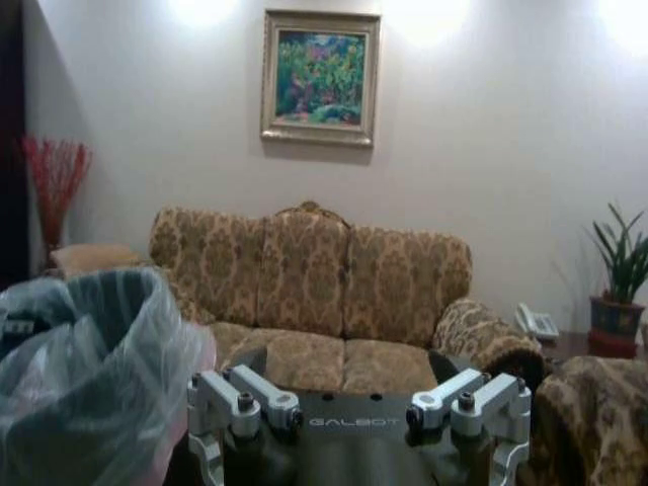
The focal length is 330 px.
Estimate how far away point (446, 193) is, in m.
2.29
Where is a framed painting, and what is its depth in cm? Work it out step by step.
Position in the image: (320, 77)
Opposite edges: (263, 74), (377, 81)
Span in the image = √((377 - 263)² + (81 - 74)²) = 114 px
Real span ≈ 80.2 cm
Depth = focal length × real span / span in the image = 330 × 80.2 / 114 = 232.2 cm
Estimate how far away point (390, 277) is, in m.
2.00
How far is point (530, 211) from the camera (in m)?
2.24
